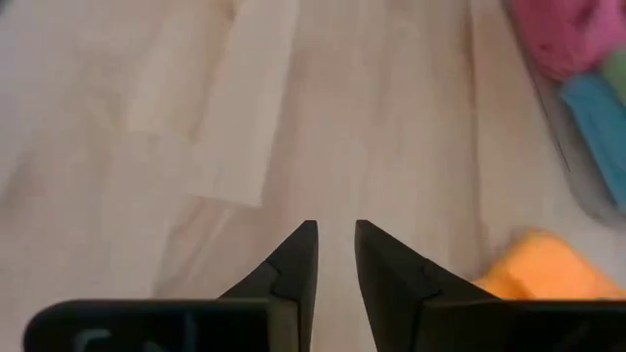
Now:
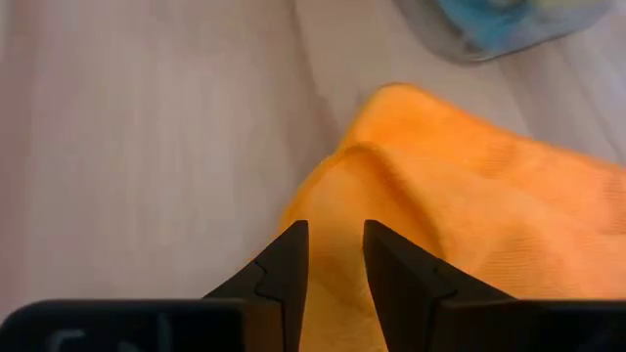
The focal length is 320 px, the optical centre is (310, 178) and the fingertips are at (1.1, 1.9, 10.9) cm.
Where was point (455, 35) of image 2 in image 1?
[611, 205]
